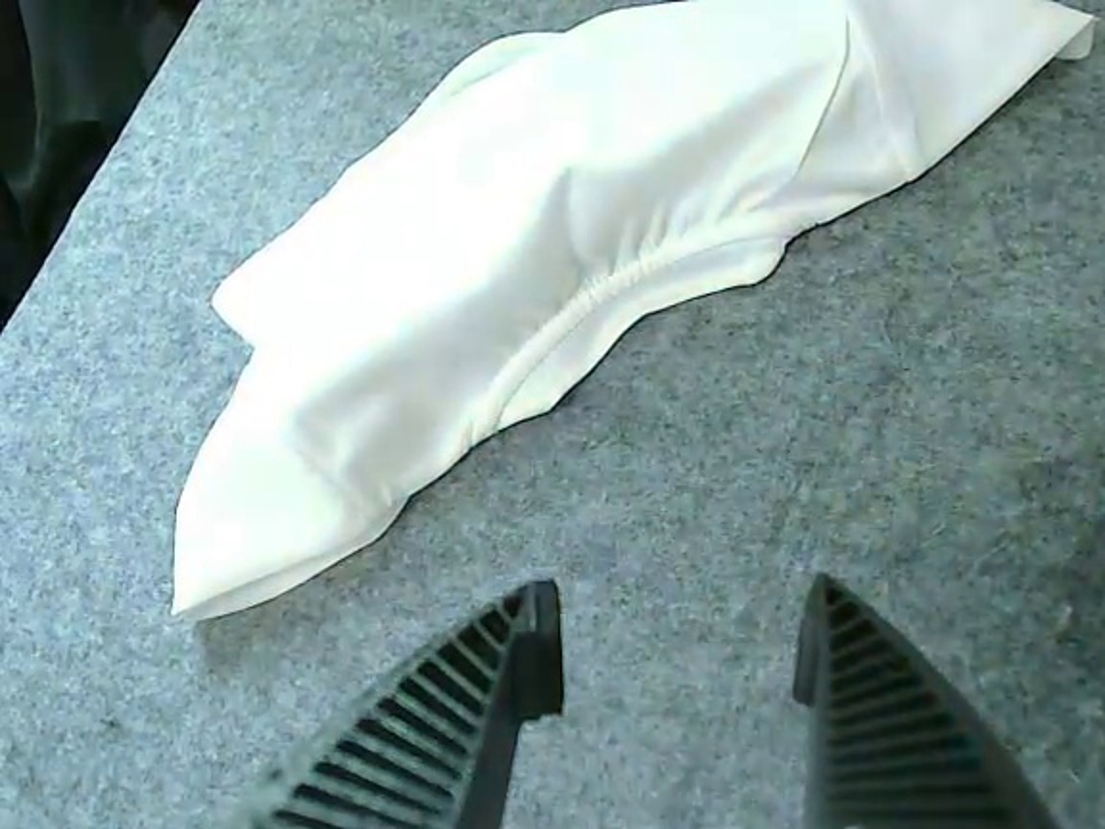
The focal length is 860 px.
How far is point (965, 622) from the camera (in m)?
0.28
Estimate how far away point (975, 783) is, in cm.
8.7
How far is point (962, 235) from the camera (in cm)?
32.1
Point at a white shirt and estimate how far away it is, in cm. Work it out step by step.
Pixel: (576, 231)
Opposite edges: (465, 61), (638, 321)
Size in the image = √((638 - 465)² + (321 - 61)²) = 312 px
True size ≈ 11.7 cm
Distance = focal length · true size / size in the image = 860 · 11.7 / 312 = 32.2 cm
